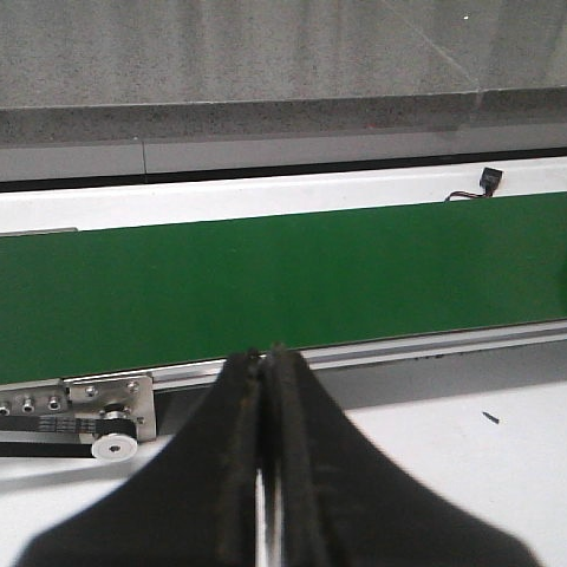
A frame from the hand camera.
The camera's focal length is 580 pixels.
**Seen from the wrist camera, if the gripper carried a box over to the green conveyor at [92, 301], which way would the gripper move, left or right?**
Left.

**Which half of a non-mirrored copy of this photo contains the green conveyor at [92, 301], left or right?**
Left.

